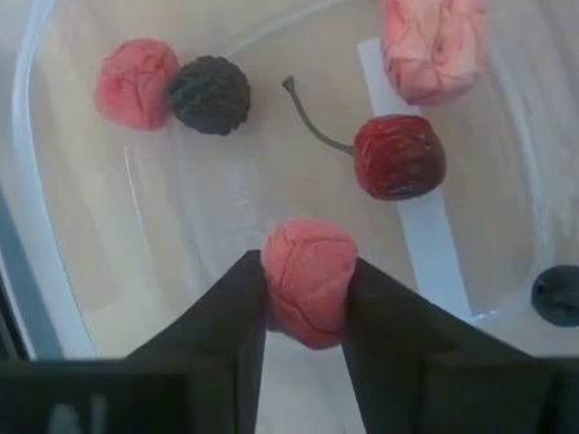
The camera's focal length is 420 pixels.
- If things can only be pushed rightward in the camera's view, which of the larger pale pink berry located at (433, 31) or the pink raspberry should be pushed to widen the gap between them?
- the larger pale pink berry
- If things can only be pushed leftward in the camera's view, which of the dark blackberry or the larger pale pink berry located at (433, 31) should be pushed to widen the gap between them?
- the dark blackberry
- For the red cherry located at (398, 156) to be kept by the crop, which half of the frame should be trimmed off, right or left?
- left
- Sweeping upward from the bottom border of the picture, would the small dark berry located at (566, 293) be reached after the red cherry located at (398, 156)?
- no
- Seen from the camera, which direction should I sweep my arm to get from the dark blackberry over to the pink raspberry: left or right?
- right
